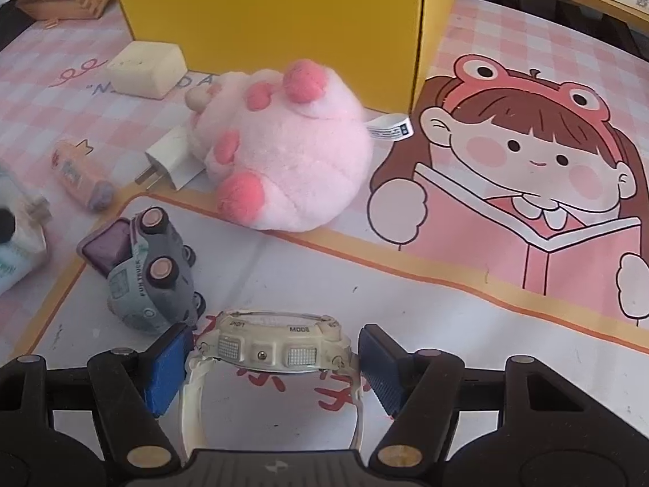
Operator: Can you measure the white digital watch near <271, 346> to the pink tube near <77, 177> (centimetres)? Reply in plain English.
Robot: Close to 20.2 cm.
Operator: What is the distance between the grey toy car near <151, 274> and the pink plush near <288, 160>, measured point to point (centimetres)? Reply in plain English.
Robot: That's roughly 7.8 cm.
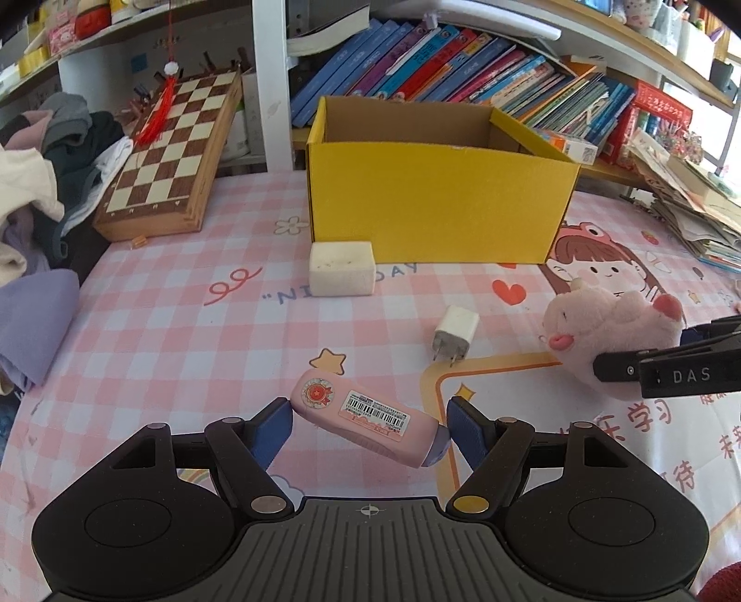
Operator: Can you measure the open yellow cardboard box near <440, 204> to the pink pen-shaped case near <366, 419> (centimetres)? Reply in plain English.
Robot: Close to 20.0 cm.
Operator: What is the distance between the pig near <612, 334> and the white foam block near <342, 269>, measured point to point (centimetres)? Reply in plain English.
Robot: That's roughly 20.2 cm.
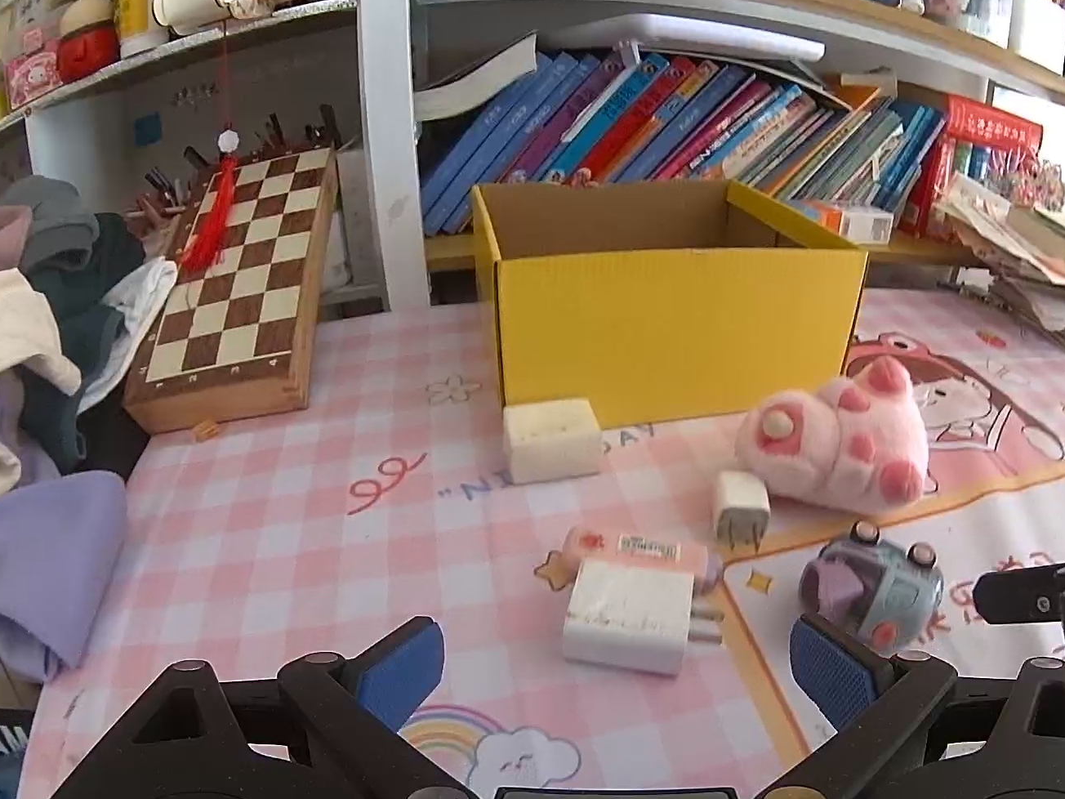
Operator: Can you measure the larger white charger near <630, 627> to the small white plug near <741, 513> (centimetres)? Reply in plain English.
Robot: Close to 9.4 cm.
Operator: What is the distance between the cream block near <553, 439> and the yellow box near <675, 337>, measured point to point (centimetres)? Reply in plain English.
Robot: That's roughly 9.6 cm.
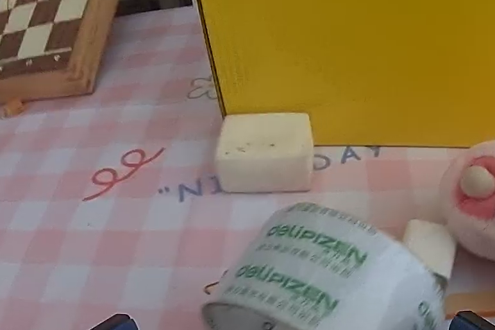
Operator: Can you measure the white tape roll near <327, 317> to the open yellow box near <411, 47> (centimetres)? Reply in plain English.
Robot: Close to 16.8 cm.
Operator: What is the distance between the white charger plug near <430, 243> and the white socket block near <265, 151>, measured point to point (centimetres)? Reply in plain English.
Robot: That's roughly 10.4 cm.
